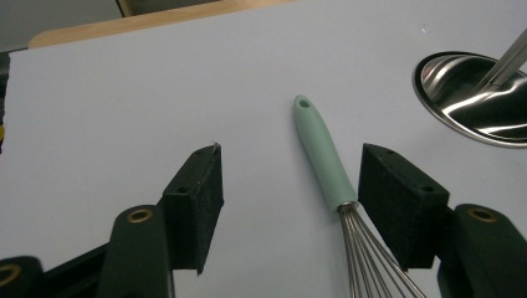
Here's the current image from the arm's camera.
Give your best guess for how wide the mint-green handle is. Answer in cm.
2 cm
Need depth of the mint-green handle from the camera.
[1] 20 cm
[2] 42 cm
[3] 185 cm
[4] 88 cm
1
